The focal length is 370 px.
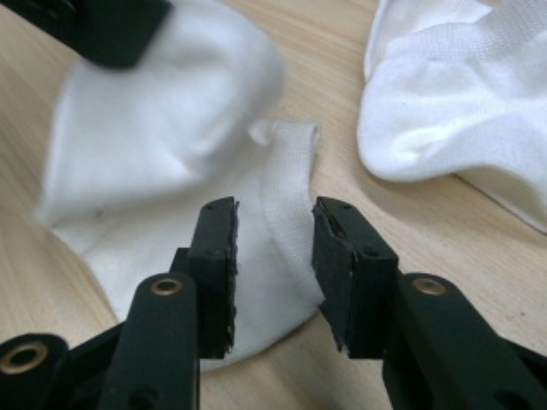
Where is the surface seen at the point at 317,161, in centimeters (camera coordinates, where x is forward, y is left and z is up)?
(13.6, -1.5, 1.6)

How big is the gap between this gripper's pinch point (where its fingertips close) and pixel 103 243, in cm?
5.8

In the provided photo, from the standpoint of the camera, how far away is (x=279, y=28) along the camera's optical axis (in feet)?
0.588

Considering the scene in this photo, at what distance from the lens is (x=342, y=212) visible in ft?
0.278

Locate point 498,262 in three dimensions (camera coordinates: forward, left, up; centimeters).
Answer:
(11.5, -6.6, -1.7)

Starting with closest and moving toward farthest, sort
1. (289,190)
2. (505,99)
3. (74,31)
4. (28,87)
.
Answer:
(74,31), (289,190), (505,99), (28,87)

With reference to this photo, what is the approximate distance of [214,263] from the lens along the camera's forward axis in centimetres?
6.6

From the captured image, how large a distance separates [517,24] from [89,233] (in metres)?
0.162

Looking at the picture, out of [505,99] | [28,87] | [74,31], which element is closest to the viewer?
[74,31]

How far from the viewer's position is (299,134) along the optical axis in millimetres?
125

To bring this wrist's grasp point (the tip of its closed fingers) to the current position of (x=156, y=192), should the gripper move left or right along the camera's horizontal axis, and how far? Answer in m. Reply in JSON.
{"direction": "left", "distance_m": 0.038}

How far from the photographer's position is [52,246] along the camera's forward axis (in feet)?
0.407

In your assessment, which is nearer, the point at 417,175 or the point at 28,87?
the point at 417,175

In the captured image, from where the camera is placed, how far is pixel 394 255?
6.7cm

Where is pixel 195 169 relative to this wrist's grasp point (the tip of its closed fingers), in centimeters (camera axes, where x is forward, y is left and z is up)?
(0.7, 2.5, 1.8)

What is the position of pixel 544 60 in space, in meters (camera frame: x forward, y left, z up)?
(0.131, -0.090, 0.048)

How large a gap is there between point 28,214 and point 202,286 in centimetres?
10.3

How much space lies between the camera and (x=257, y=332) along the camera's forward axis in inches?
4.12

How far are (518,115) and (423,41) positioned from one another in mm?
42

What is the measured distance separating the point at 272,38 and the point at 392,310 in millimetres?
147

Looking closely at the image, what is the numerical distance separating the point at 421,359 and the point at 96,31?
0.093 meters

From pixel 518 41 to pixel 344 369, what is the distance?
0.122m

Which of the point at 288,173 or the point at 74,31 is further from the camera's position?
the point at 288,173

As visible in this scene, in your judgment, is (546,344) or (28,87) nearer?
(546,344)

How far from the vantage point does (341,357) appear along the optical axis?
0.336 ft

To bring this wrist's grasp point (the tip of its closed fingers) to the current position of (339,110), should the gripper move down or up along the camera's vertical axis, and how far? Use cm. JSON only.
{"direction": "up", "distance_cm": 4.4}

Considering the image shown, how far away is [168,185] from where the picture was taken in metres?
0.120
